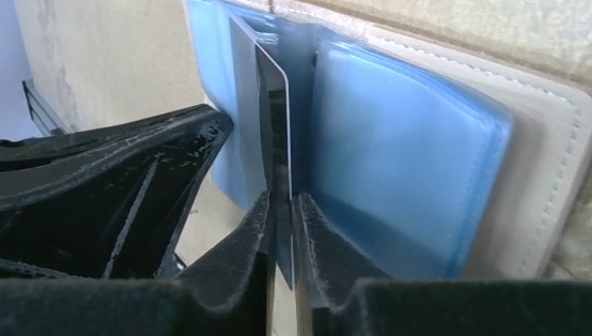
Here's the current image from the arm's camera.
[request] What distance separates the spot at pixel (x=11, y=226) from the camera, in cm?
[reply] 14.5 centimeters
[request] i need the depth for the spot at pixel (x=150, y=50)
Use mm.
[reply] 264 millimeters
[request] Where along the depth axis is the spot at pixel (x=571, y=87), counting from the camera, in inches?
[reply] 3.6 inches
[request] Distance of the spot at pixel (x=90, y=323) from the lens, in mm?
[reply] 32 millimeters
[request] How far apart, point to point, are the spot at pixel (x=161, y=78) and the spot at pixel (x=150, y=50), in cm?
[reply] 1.8 centimeters
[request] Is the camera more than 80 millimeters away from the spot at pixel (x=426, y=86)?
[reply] yes
